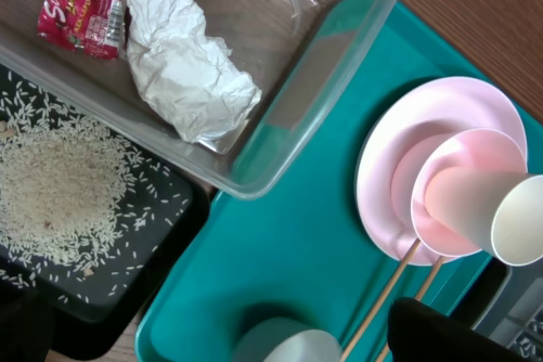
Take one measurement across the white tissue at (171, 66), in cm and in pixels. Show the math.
Physical size ≈ 6.6 cm
Endpoints: (138, 91), (211, 38)
Apparent size = sqrt((211 - 138)^2 + (91 - 38)^2) = 90 px
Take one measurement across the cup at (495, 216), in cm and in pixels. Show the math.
Physical size ≈ 6.8 cm
Endpoints: (492, 255), (499, 172)
Apparent size = sqrt((499 - 492)^2 + (255 - 172)^2) = 83 px
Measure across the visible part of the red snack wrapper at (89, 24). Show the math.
Physical size ≈ 5.9 cm
Endpoints: (38, 24), (121, 24)
Apparent size = 121 - 38 = 83 px
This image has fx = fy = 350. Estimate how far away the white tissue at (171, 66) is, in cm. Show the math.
Depth = focal length * physical size / apparent size = 350 * 6.6 / 90 = 25.7 cm
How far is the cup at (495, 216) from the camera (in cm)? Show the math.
Depth = focal length * physical size / apparent size = 350 * 6.8 / 83 = 28.7 cm
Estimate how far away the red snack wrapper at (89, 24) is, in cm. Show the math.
Depth = focal length * physical size / apparent size = 350 * 5.9 / 83 = 24.9 cm
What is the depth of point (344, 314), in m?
0.380
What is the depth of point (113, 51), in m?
0.262
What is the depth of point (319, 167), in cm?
33.4
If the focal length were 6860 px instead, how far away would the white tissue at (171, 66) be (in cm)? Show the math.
Depth = focal length * physical size / apparent size = 6860 * 6.6 / 90 = 503.1 cm
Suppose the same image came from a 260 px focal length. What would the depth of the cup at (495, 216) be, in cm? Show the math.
Depth = focal length * physical size / apparent size = 260 * 6.8 / 83 = 21.3 cm
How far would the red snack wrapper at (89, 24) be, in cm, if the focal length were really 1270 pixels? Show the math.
Depth = focal length * physical size / apparent size = 1270 * 5.9 / 83 = 90.3 cm
